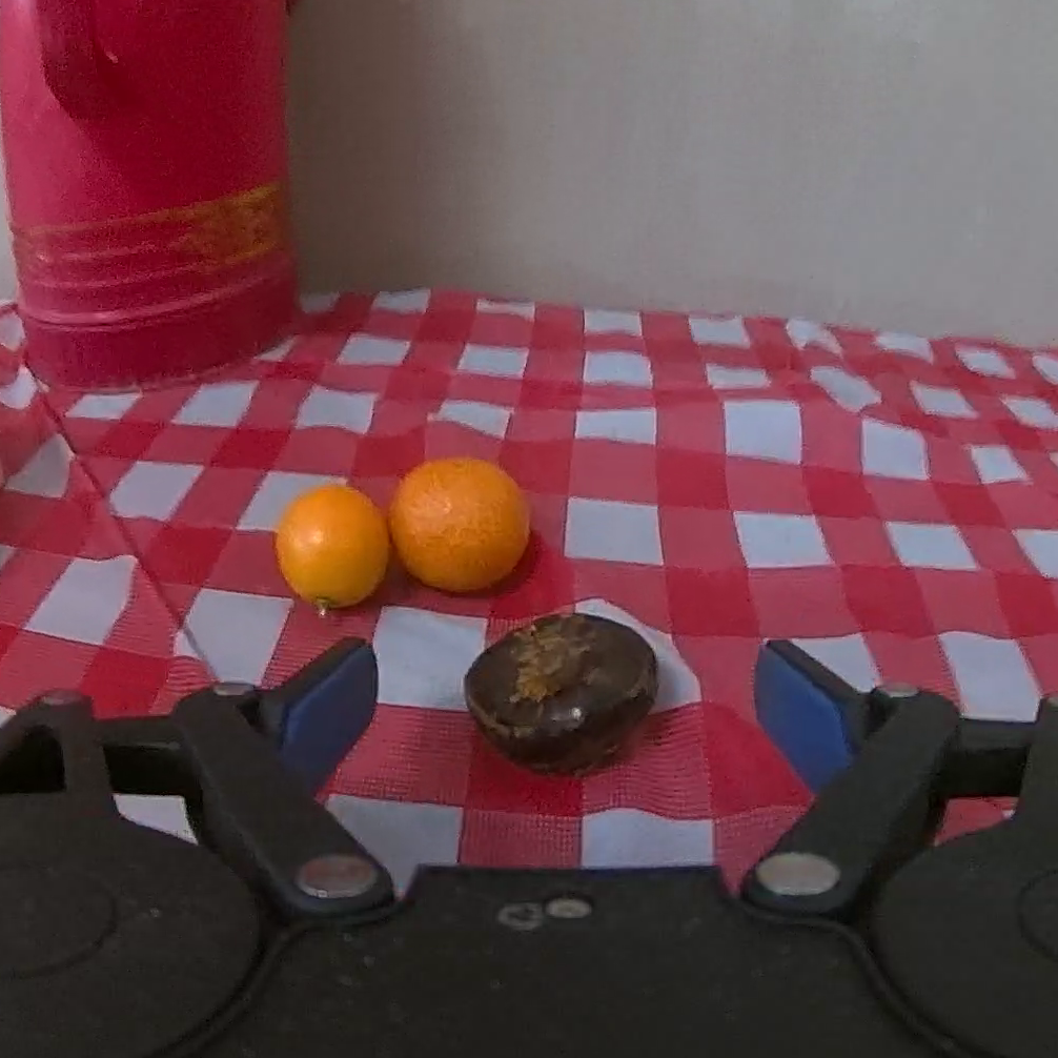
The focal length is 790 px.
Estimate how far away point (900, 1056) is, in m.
0.036
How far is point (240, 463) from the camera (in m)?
0.269
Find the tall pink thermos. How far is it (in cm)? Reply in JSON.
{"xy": [154, 67], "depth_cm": 25.1}
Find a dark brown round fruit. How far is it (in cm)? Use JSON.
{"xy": [561, 691], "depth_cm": 16.2}
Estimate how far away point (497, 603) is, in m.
0.218
